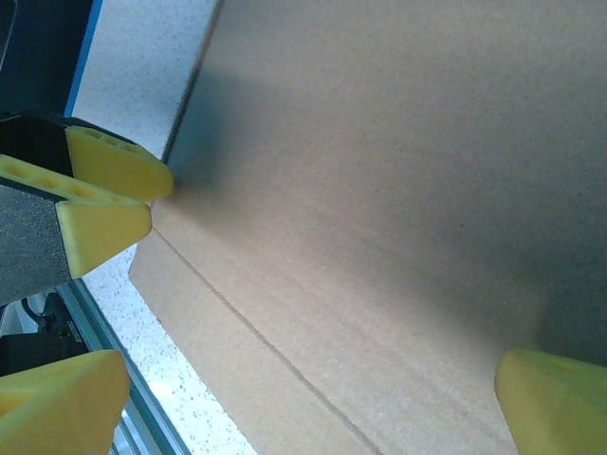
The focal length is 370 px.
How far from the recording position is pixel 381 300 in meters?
0.138

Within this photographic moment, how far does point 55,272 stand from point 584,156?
189 mm

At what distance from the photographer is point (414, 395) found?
12.7 centimetres

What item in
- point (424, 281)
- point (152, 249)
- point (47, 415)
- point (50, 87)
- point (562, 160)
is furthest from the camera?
point (50, 87)

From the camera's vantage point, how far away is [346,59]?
16.1 cm

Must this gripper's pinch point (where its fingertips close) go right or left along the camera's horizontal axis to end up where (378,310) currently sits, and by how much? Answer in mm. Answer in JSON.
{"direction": "right", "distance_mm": 26}

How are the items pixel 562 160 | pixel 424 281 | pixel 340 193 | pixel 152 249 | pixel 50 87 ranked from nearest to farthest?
pixel 562 160 < pixel 424 281 < pixel 340 193 < pixel 152 249 < pixel 50 87

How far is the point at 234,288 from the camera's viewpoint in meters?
0.193

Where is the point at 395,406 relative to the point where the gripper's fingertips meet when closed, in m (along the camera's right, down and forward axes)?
(0.031, 0.028, 0.038)

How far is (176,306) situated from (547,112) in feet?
0.679

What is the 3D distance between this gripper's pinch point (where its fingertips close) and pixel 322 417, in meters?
0.071

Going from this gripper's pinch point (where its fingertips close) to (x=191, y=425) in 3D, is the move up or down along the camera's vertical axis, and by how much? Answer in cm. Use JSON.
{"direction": "down", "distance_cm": 11.5}

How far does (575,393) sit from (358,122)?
117 mm

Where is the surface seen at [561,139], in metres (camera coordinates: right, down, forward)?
(0.074, -0.027, 0.107)

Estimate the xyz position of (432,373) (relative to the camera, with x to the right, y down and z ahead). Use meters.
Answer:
(0.043, 0.047, 0.124)

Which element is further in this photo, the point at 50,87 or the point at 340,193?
the point at 50,87

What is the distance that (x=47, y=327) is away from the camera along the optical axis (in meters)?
0.465

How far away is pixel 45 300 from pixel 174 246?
382 millimetres

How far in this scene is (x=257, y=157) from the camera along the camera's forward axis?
0.629 feet

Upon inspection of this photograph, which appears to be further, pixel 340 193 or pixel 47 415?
pixel 340 193

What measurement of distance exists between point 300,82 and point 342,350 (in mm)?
124

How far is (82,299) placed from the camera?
44.8cm

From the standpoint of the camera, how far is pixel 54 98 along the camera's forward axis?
585mm

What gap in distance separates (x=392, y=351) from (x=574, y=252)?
65 mm

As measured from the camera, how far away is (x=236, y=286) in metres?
0.192

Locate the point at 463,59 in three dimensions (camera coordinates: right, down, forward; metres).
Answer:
(0.055, -0.060, 0.128)
